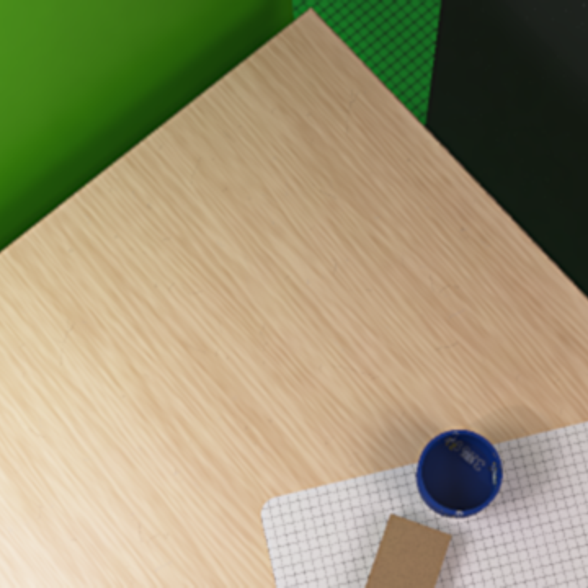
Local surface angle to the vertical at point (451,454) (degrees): 90°
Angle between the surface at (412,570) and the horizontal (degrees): 0°
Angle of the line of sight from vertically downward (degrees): 15°
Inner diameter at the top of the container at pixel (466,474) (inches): 2.5 in
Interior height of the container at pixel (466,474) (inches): 1.5 in
